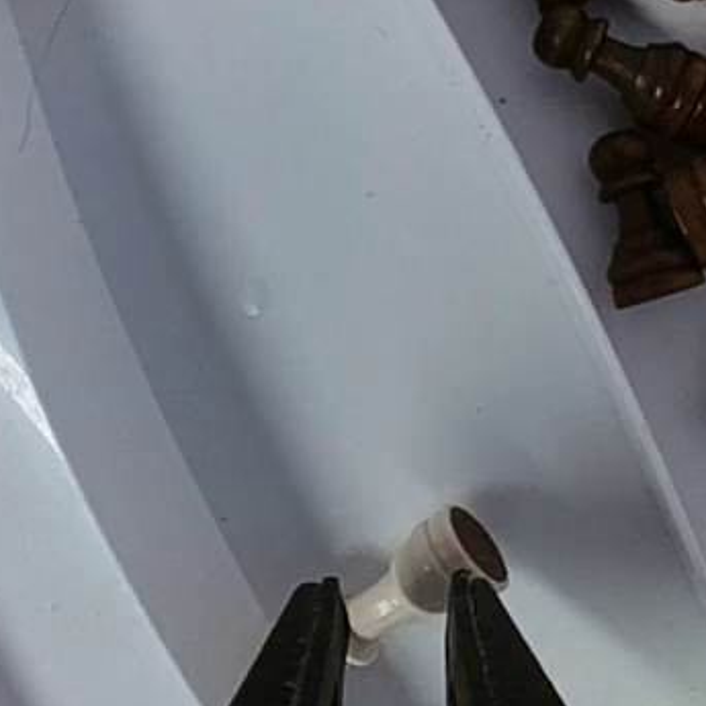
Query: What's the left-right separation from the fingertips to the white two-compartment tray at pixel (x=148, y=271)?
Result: Left 4.6 cm.
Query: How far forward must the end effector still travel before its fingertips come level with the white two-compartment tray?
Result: About 5.4 cm.
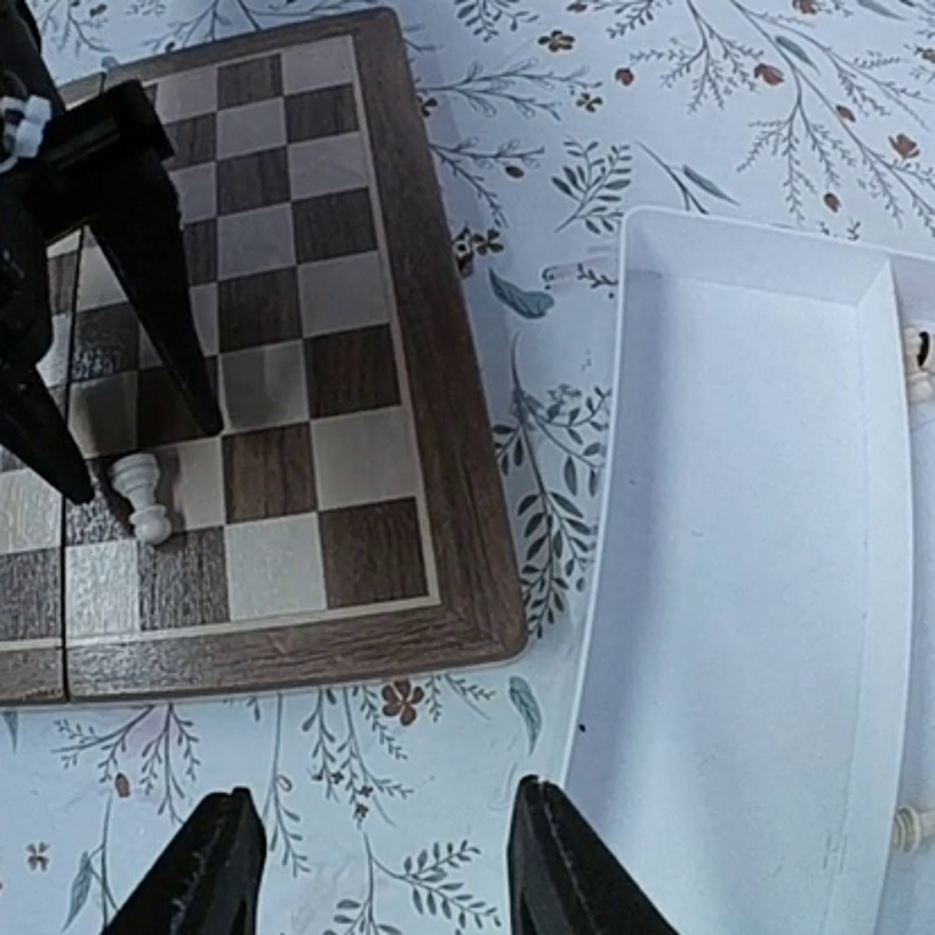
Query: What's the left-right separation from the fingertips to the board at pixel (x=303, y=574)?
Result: Left 2.0 cm.
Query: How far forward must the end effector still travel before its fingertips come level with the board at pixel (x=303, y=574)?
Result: About 12.4 cm.
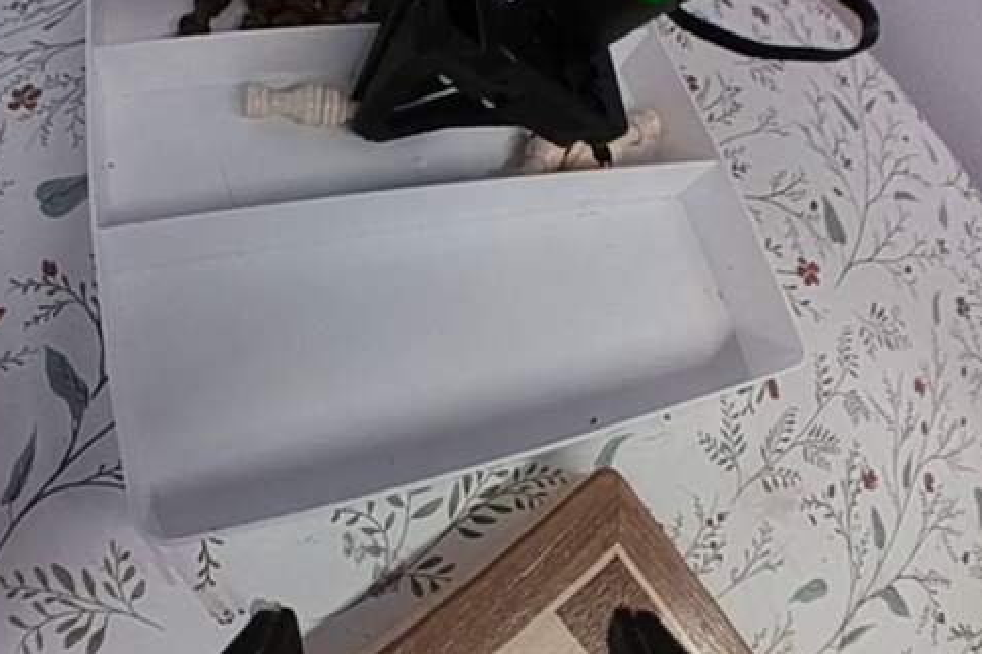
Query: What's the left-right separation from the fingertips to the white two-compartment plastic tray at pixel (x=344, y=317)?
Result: Left 4.1 cm.
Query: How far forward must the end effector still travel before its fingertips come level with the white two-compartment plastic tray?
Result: About 16.2 cm.
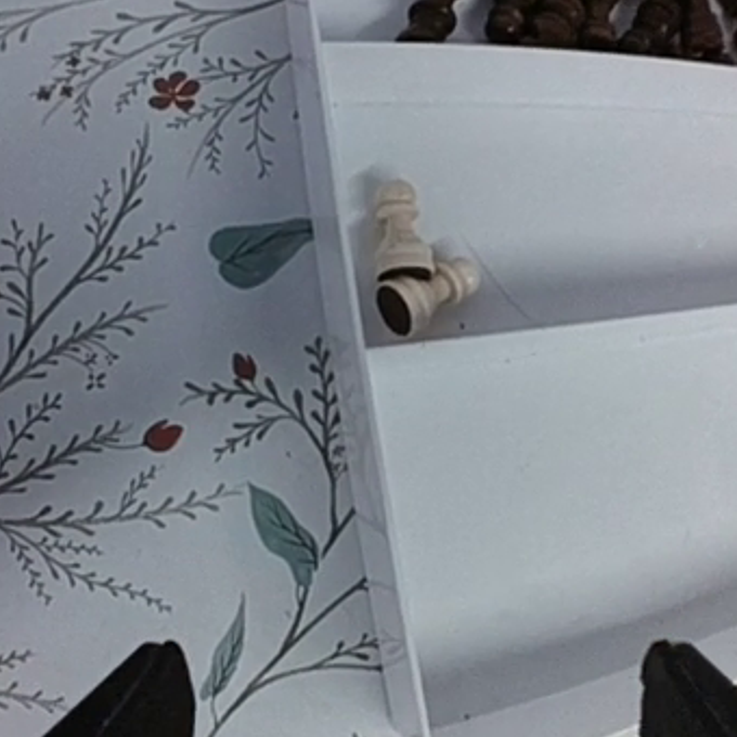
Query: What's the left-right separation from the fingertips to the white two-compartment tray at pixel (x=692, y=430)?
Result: Right 8.7 cm.
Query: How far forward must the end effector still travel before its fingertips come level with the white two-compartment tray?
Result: About 12.1 cm.
